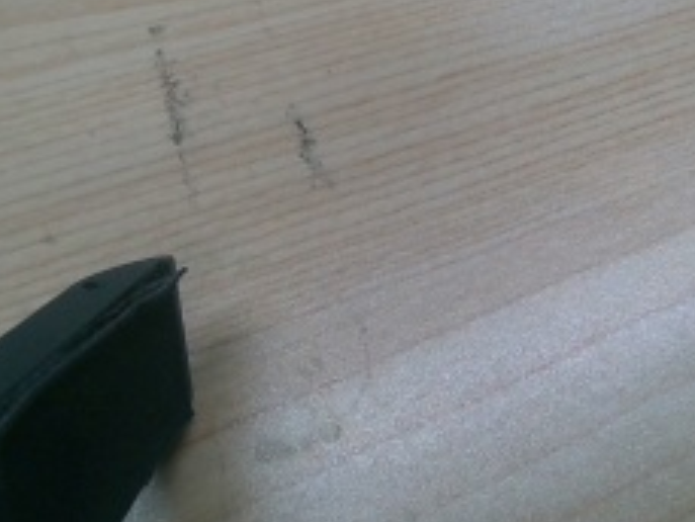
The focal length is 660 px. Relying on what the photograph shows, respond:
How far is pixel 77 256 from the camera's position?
0.115 meters

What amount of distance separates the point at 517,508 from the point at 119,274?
60mm

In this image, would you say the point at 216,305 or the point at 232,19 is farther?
the point at 232,19

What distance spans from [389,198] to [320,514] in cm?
5.0

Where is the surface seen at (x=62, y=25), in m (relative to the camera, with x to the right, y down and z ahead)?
(-0.056, -0.047, 0.137)

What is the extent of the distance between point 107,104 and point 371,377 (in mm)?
72

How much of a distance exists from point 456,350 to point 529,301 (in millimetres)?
14

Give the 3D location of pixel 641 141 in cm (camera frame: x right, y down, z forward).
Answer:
(5.2, -2.1, 11.0)

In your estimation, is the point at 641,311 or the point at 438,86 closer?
the point at 641,311

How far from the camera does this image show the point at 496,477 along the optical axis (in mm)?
91

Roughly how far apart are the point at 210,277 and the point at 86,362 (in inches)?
1.59

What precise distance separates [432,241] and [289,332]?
0.088 feet

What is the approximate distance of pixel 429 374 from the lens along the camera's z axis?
0.322ft

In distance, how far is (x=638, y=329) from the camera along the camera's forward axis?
9.6cm

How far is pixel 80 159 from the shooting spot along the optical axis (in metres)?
0.123

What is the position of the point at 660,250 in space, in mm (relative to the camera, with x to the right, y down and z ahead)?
(51, -2, 101)

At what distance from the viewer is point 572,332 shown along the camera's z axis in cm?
9.8

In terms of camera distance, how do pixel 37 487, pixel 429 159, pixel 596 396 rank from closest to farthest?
pixel 37 487 < pixel 596 396 < pixel 429 159

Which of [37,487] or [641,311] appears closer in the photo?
[37,487]

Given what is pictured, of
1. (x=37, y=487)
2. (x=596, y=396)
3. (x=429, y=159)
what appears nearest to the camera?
(x=37, y=487)

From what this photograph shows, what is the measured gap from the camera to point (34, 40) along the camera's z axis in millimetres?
136

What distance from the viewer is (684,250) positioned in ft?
0.330

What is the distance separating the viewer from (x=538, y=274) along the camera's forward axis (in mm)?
102
